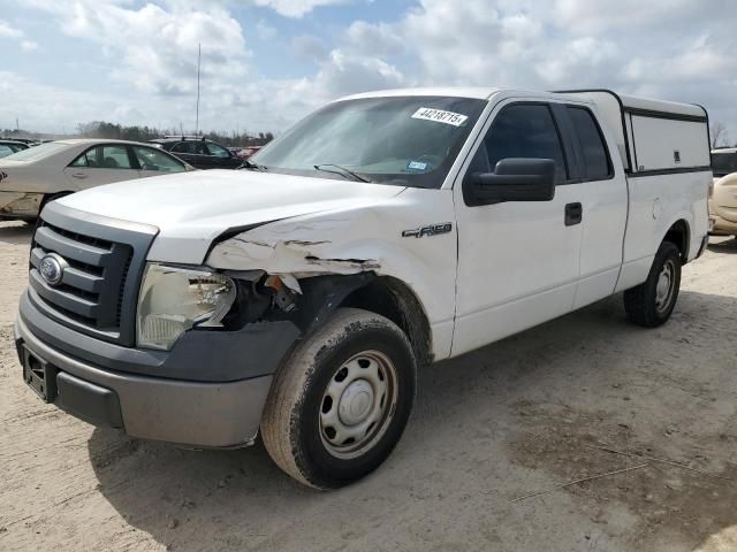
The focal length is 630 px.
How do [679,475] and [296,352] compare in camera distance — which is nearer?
[296,352]

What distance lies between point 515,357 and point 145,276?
10.6 ft

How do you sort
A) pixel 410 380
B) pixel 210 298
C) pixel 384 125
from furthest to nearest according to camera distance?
1. pixel 384 125
2. pixel 410 380
3. pixel 210 298

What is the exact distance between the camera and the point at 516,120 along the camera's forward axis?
3.91m

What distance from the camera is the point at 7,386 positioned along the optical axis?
3.97 m

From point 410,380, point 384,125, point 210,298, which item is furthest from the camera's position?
point 384,125

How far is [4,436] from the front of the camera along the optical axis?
11.1ft

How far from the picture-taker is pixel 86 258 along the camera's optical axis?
2.64 metres

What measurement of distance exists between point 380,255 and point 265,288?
59 centimetres

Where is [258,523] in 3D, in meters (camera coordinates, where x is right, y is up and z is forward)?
(-0.48, -1.08, 2.75)

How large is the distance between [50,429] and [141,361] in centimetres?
144

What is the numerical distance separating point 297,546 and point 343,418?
1.96ft

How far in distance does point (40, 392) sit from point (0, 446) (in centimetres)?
76

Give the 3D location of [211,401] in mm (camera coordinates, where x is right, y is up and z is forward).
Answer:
(-614, -493, 2469)

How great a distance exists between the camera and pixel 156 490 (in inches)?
117

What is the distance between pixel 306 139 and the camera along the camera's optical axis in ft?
13.4

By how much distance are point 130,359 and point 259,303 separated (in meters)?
0.54

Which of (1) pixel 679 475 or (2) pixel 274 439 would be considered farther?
(1) pixel 679 475

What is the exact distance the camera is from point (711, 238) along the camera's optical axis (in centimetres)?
1183

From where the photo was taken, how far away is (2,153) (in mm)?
13781

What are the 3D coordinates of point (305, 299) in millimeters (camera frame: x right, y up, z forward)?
(-265, -100, 2672)

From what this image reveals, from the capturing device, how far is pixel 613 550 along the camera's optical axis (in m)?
2.63

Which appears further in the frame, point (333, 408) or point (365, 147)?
point (365, 147)
